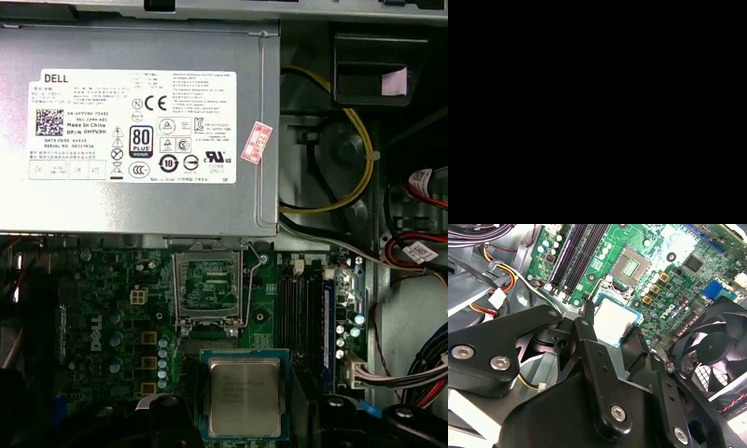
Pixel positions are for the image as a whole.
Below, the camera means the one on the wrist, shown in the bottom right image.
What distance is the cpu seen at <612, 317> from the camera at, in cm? Roughly 14.8 cm.
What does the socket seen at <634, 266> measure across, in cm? Roughly 3.8 cm.
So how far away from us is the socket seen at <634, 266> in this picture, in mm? Roughly 241 mm.
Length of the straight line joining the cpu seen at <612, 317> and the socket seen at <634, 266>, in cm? Roughly 12.6 cm.
